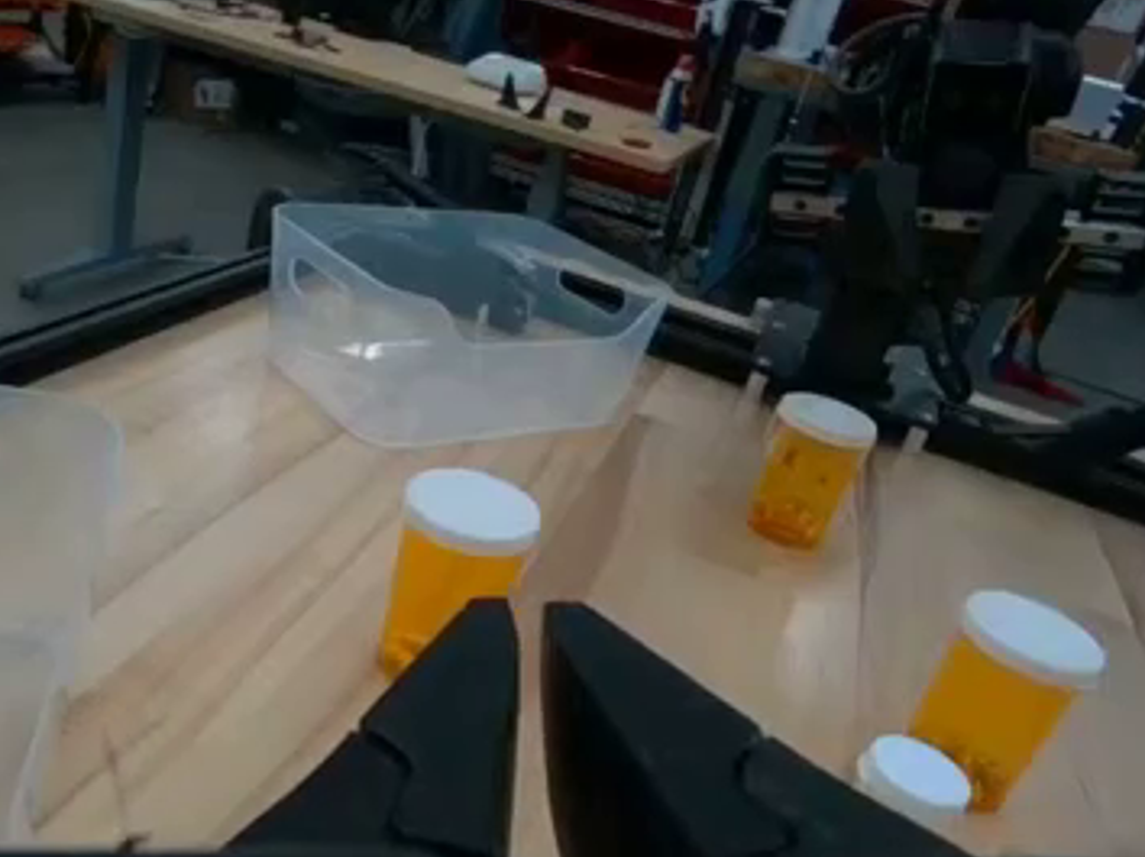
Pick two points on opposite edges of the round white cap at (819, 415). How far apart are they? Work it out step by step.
Actual size ≈ 4.5 cm
Edges: (785, 398), (872, 441)
Size in pixels = √((872 − 785)² + (441 − 398)²) = 97 px
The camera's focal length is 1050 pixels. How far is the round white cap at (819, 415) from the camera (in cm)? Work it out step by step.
Depth = focal length × actual size ÷ size in pixels = 1050 × 4.5 ÷ 97 = 48.7 cm
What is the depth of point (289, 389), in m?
0.542
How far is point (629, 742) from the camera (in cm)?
7.4
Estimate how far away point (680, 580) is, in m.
0.461
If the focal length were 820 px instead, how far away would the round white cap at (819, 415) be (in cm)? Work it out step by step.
Depth = focal length × actual size ÷ size in pixels = 820 × 4.5 ÷ 97 = 38.0 cm
